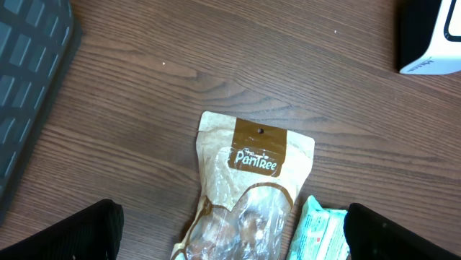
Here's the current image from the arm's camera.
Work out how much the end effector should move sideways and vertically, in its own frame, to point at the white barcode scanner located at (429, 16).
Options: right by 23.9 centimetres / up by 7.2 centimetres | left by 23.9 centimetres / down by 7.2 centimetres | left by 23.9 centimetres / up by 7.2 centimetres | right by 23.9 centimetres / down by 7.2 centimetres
right by 23.9 centimetres / up by 7.2 centimetres

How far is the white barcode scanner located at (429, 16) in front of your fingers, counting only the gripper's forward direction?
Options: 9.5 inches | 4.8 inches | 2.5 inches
9.5 inches

